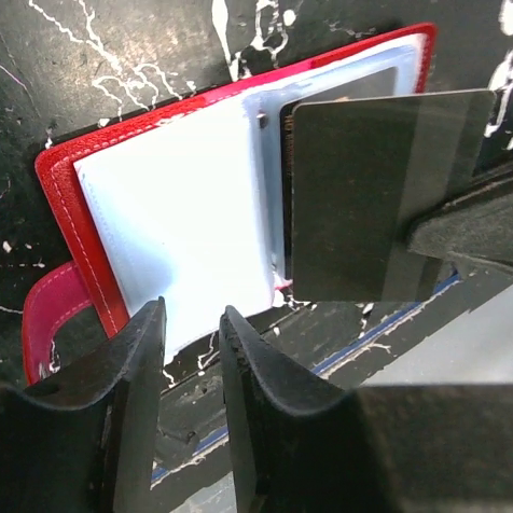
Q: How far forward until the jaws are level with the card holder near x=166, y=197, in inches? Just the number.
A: 1.2
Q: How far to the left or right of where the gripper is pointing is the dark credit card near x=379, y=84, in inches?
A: right by 2.8
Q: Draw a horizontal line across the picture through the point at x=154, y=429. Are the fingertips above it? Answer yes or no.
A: yes
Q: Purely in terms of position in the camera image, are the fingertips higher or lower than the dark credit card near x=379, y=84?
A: lower
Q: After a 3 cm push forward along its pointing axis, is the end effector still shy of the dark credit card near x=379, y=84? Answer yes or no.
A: yes
